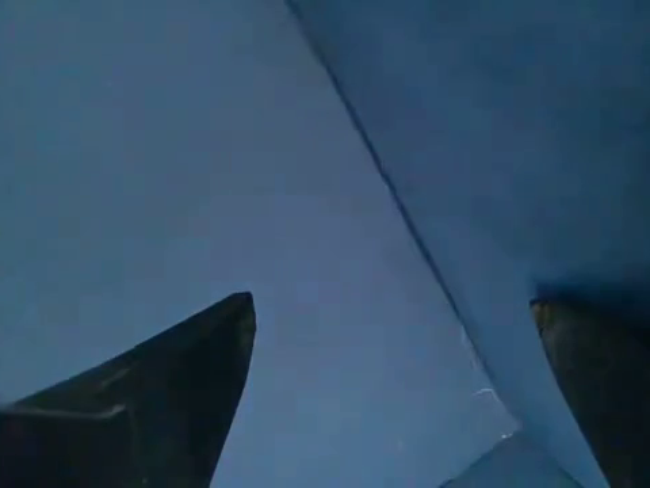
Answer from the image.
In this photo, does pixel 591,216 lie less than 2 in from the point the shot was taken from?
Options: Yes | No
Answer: No
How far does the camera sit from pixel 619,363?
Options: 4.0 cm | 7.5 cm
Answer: 7.5 cm
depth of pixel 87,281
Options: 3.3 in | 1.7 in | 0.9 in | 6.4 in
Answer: 6.4 in
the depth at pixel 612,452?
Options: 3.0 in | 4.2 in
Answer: 3.0 in
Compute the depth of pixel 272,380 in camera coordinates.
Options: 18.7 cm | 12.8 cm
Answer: 18.7 cm
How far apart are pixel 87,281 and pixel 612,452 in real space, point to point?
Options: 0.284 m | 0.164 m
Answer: 0.164 m
